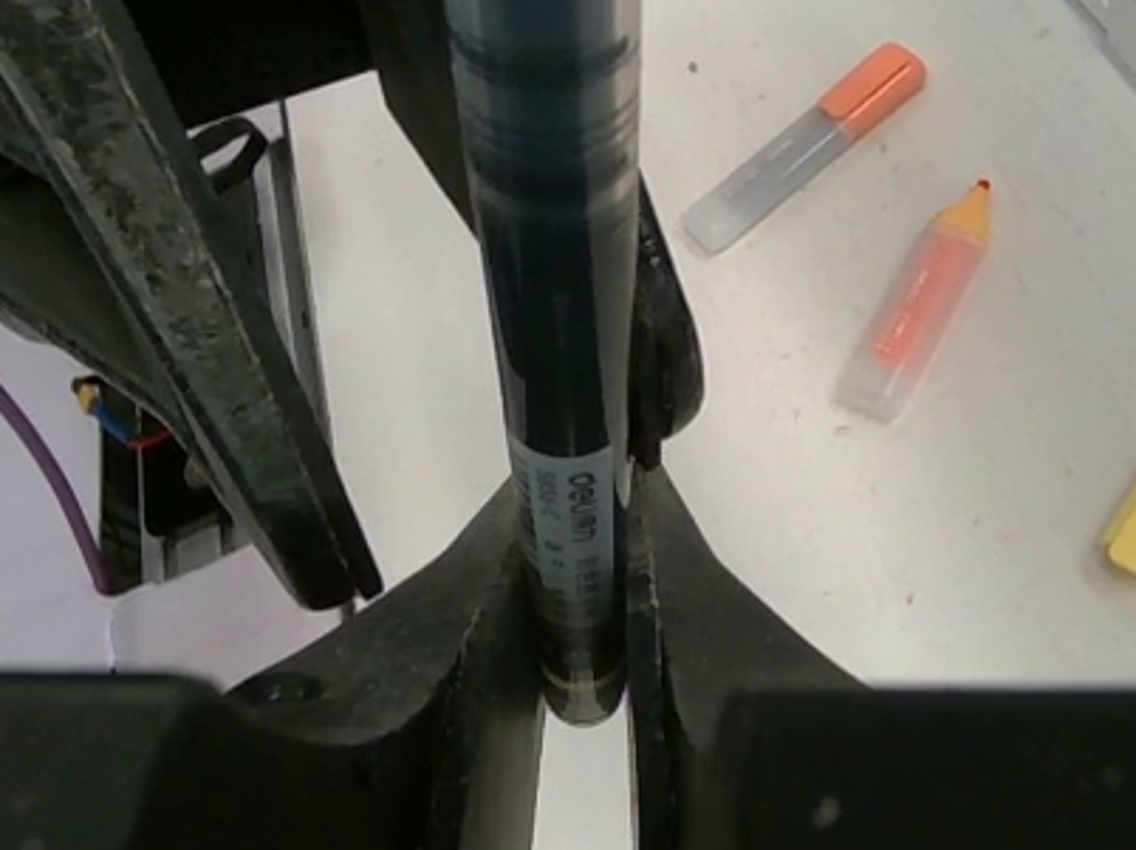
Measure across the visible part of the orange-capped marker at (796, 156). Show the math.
Real size ≈ 11.7 cm
Edge pixels: (695, 244), (914, 56)
Apparent size = √((914 − 695)² + (244 − 56)²) = 289 px
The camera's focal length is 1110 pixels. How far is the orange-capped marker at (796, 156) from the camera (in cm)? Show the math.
Depth = focal length × real size ÷ apparent size = 1110 × 11.7 ÷ 289 = 44.9 cm
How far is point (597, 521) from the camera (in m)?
0.09
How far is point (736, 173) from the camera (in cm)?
45.6
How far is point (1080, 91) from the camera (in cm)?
43.4
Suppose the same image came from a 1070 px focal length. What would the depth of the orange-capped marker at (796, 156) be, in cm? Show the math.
Depth = focal length × real size ÷ apparent size = 1070 × 11.7 ÷ 289 = 43.3 cm
